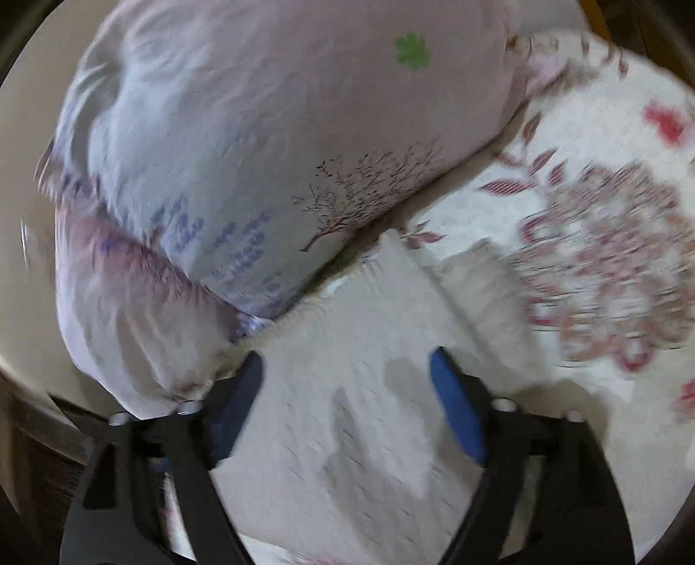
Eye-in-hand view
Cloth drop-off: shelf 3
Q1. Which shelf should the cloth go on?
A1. The cloth should go on shelf 3.

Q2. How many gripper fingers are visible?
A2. There are two gripper fingers.

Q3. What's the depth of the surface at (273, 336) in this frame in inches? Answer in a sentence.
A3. Along the camera's viewing axis, the surface at (273, 336) is 11.6 inches out.

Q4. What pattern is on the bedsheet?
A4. Reddish flowers and leaves

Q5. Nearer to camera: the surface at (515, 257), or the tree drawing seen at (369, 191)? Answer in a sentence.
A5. The nearer to the camera, of the surface at (515, 257) and the tree drawing seen at (369, 191), is the surface at (515, 257).

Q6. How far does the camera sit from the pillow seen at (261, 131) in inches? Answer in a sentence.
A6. Judging by eye, the pillow seen at (261, 131) is 5.8 inches from the camera.

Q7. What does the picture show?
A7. A gripper with blue pads is over a plain pale cloth on a floral bedsheet, next to pillows printed with plants.

